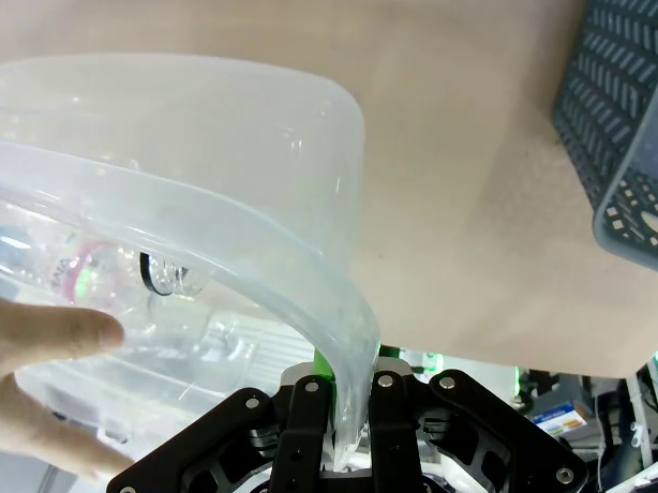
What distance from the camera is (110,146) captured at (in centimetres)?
29.1

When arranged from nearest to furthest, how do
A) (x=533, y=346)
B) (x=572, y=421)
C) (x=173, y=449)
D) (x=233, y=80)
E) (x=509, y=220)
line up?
(x=173, y=449), (x=233, y=80), (x=509, y=220), (x=533, y=346), (x=572, y=421)

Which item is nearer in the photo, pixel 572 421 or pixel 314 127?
pixel 314 127

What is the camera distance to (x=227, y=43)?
25.5 cm

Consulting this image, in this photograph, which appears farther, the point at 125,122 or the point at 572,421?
the point at 572,421

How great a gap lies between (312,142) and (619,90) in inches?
7.92

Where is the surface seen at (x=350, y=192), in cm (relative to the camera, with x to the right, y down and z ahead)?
(1.8, -4.4, 31.3)

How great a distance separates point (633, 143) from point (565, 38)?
12.3cm

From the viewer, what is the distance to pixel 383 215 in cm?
33.3

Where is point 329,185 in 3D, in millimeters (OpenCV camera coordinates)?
(0, -45, 289)

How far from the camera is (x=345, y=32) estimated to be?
9.36 inches

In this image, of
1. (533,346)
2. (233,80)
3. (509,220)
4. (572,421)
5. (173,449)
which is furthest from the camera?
(572,421)

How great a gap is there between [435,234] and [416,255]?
31 mm

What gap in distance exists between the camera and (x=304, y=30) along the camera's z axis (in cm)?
24.1

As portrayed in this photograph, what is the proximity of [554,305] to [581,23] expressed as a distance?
0.921ft

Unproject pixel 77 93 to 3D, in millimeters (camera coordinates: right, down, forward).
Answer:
(-222, -136, 276)

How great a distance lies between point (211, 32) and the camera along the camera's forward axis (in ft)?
0.823

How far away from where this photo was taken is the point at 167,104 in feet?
0.878

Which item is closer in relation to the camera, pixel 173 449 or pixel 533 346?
pixel 173 449

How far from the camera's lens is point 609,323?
361mm

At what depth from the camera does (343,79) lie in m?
0.261

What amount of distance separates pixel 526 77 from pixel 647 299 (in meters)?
0.297

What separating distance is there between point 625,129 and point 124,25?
1.150 feet
